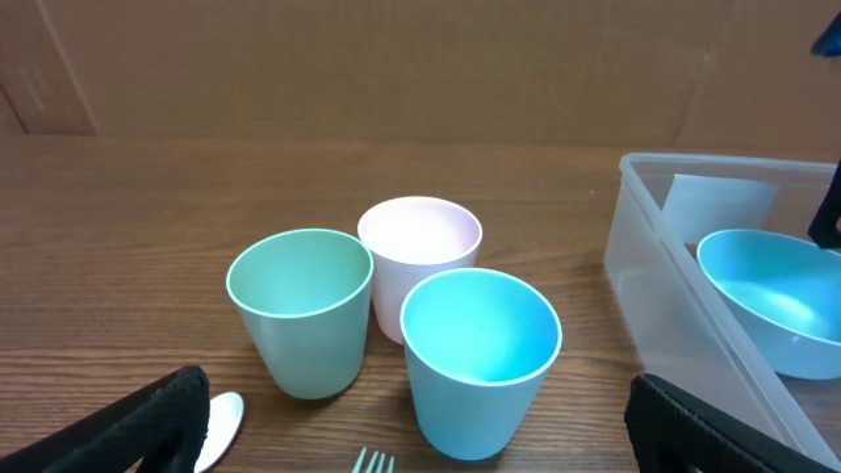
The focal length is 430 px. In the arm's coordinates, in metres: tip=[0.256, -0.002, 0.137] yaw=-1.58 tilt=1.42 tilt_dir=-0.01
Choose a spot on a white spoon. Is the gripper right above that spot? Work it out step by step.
White spoon: at (226, 405)
Going straight down, the gripper lands: below the image
Gap right in the image ≈ -0.110 m
Gap up in the image ≈ 0.089 m
Image right, in the arm's axes = (cos(yaw), sin(yaw)) = (cos(-1.58), sin(-1.58)) = (-0.009, -1.000)
Image up, in the arm's axes = (-sin(yaw), cos(yaw)) = (1.000, -0.009)
Move = gap right × image right + gap up × image up = -0.110 × (-0.009, -1.000) + 0.089 × (1.000, -0.009) = (0.090, 0.109) m
Goal = tip + move = (0.256, -0.002) + (0.090, 0.109) = (0.346, 0.107) m
Distance to move = √(0.090² + 0.109²) = 0.141 m
Lined up (within 0.02 m)? 0.141 ≥ 0.02, so no
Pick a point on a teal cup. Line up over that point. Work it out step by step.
Teal cup: at (298, 276)
Going straight down, the gripper lands: below the image
Gap right in the image ≈ -0.076 m
Gap up in the image ≈ 0.152 m
Image right, in the arm's axes = (cos(yaw), sin(yaw)) = (cos(-1.58), sin(-1.58)) = (-0.009, -1.000)
Image up, in the arm's axes = (-sin(yaw), cos(yaw)) = (1.000, -0.009)
Move = gap right × image right + gap up × image up = -0.076 × (-0.009, -1.000) + 0.152 × (1.000, -0.009) = (0.153, 0.075) m
Goal = tip + move = (0.256, -0.002) + (0.153, 0.075) = (0.409, 0.073) m
Distance to move = √(0.153² + 0.075²) = 0.170 m
Lined up before the move (within 0.02 m)? 0.170 ≥ 0.02, so no
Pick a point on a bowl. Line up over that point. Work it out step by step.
Bowl: at (775, 276)
Going straight down, the gripper lands: below the image
Gap right in the image ≈ 0.289 m
Gap up in the image ≈ 0.205 m
Image right, in the arm's axes = (cos(yaw), sin(yaw)) = (cos(-1.58), sin(-1.58)) = (-0.009, -1.000)
Image up, in the arm's axes = (-sin(yaw), cos(yaw)) = (1.000, -0.009)
Move = gap right × image right + gap up × image up = 0.289 × (-0.009, -1.000) + 0.205 × (1.000, -0.009) = (0.202, -0.291) m
Goal = tip + move = (0.256, -0.002) + (0.202, -0.291) = (0.458, -0.293) m
Distance to move = √(0.202² + (-0.291)²) = 0.354 m
Lined up before the move (within 0.02 m)? 0.354 ≥ 0.02, so no
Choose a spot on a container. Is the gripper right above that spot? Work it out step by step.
Container: at (690, 195)
Going straight down, the gripper lands: below the image
Gap right in the image ≈ 0.214 m
Gap up in the image ≈ 0.237 m
Image right, in the arm's axes = (cos(yaw), sin(yaw)) = (cos(-1.58), sin(-1.58)) = (-0.009, -1.000)
Image up, in the arm's axes = (-sin(yaw), cos(yaw)) = (1.000, -0.009)
Move = gap right × image right + gap up × image up = 0.214 × (-0.009, -1.000) + 0.237 × (1.000, -0.009) = (0.235, -0.216) m
Goal = tip + move = (0.256, -0.002) + (0.235, -0.216) = (0.491, -0.218) m
Distance to move = √(0.235² + (-0.216)²) = 0.319 m
Lined up (within 0.02 m)? 0.319 ≥ 0.02, so no
